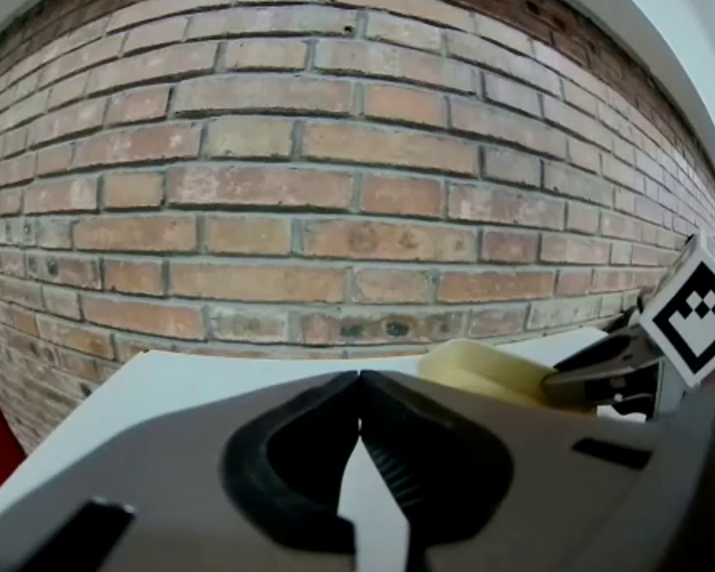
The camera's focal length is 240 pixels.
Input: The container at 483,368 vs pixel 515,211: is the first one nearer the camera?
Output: Yes.
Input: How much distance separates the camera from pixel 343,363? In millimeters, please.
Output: 315 millimeters.
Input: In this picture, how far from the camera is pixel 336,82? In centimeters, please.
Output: 22.8 centimeters.
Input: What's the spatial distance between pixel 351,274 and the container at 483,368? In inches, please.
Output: 7.5 inches.
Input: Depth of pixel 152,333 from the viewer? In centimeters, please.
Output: 28.1 centimeters.
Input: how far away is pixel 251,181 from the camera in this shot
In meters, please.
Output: 0.249 meters.
